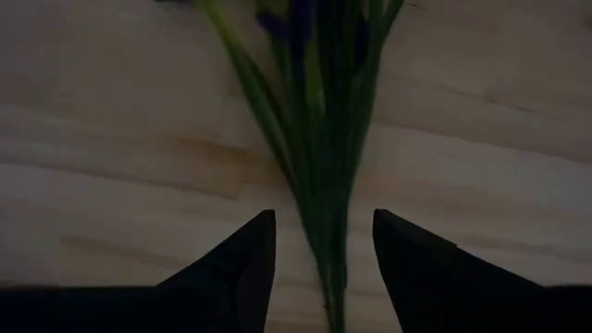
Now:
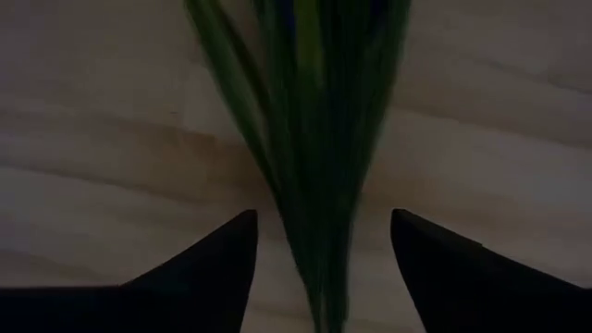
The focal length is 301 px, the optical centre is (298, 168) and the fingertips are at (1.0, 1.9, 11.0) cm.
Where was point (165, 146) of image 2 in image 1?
[208, 158]
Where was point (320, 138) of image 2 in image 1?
[323, 149]
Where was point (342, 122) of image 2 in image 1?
[338, 138]
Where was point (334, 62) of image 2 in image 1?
[330, 96]
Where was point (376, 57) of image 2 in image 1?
[359, 89]
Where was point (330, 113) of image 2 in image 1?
[330, 131]
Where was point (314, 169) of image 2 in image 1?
[319, 172]
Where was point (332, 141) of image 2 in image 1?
[332, 152]
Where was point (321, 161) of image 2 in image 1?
[324, 166]
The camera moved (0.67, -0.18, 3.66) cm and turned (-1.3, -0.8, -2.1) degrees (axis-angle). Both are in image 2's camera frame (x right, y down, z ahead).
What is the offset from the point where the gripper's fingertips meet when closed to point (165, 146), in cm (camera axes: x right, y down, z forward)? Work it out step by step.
In image 1: (208, 158)
Lens distortion: small
Corrected for the turn = (208, 158) rotated by (1.3, 0.8, 2.1) degrees = (213, 148)
Parallax in x = 213 − 165 = 48 px
Pixels from centre = 213 − 298 = -85 px
Depth = (focal length × move right − pixels from centre × move ahead) ÷ parallax = (301 × 0.67 − (-85) × 3.66) ÷ 48 = (201.67 − (-311.1)) ÷ 48 = 512.77 ÷ 48 = 10.7 cm
Right of the camera = (x − centre x) × depth ÷ focal length = (165 − 298) × 10.7 ÷ 301 = -4.7 cm
Down from the camera = (y − centre y) × depth ÷ focal length = (146 − 168) × 10.7 ÷ 301 = -0.8 cm
From the fingertips = (right, down, depth) − fingertips = (-4.7, -0.8, 10.7) − (1.0, 1.9, 11.0) = (-5.7, -2.7, -0.3) cm
If I closed now, would that point be between the fingertips? no
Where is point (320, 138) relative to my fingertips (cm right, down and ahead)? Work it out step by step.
In image 1: (323, 149)
Lens distortion: small
Corrected for the turn = (323, 149) rotated by (1.3, 0.8, 2.1) degrees = (328, 143)
Parallax in x = 328 − 320 = 8 px, too small to triangulate
Depth ≈ 9.9 cm
Right of the camera = (x − centre x) × depth ÷ focal length = (320 − 298) × 9.9 ÷ 301 = 0.7 cm
Down from the camera = (y − centre y) × depth ÷ focal length = (138 − 168) × 9.9 ÷ 301 = -1.0 cm
From the fingertips = (right, down, depth) − fingertips = (0.7, -1.0, 9.9) − (1.0, 1.9, 11.0) = (-0.3, -2.9, -1.1) cm
If I closed now, would that point be between the fingertips? no
